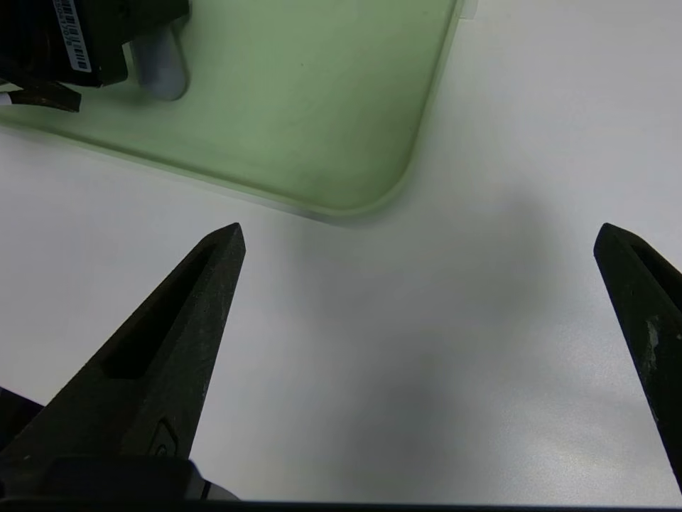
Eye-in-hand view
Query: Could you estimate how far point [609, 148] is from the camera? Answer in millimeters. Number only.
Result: 193
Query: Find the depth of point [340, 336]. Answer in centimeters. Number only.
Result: 22.0
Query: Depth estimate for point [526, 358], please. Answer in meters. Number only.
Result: 0.195
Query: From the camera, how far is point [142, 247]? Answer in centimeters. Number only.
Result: 25.7
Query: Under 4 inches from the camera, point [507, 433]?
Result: no
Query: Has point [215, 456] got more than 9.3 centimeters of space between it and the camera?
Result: yes
